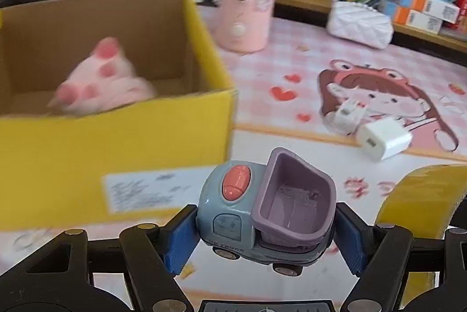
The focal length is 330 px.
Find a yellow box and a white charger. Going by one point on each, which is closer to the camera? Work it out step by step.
Yellow box: at (13, 165), depth ≈ 17.3 cm
White charger: at (382, 139), depth ≈ 35.1 cm
Comparison: 17.3 < 35.1
Closer: yellow box
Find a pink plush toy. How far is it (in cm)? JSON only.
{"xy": [104, 82], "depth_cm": 28.1}
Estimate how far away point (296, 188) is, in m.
0.132
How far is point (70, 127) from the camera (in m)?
0.174
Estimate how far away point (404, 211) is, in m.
0.142
